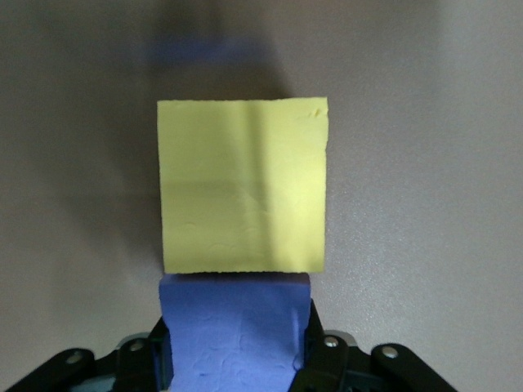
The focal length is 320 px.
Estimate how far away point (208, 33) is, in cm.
16.1
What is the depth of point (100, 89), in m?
0.168
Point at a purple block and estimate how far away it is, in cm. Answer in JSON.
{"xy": [237, 326], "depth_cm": 12.3}
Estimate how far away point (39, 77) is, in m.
0.168
